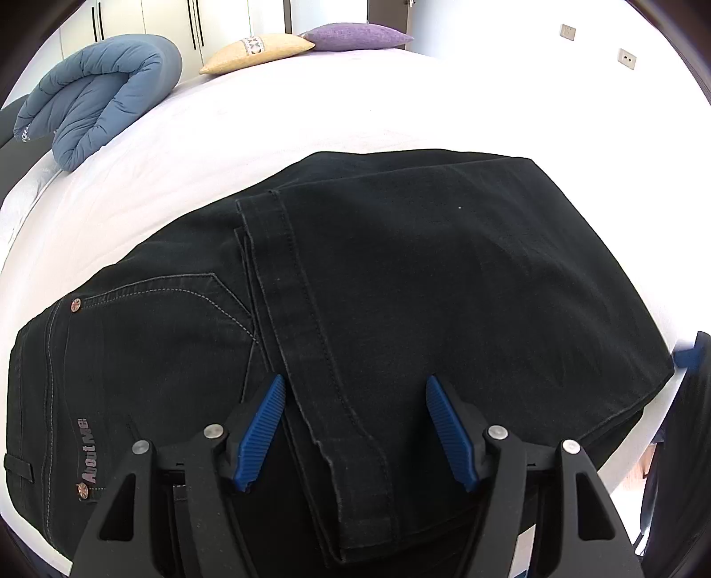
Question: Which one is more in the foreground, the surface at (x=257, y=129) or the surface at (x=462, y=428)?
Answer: surface at (x=462, y=428)

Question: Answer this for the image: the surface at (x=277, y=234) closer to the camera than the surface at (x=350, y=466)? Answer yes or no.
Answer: No

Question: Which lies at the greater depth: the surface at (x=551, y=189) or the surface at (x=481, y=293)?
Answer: surface at (x=551, y=189)

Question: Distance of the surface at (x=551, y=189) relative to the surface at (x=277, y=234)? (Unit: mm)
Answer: 238

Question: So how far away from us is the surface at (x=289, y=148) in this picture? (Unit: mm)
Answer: 217

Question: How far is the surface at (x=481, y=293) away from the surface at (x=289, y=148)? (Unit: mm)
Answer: 204

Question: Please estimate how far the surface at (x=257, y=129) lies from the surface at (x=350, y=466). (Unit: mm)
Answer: 325

